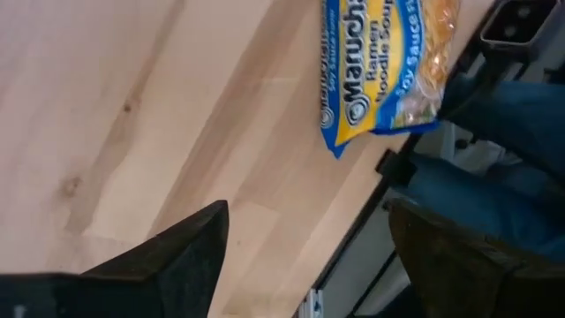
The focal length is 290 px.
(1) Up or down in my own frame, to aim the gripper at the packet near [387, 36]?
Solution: Up.
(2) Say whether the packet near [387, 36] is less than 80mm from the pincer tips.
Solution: No.
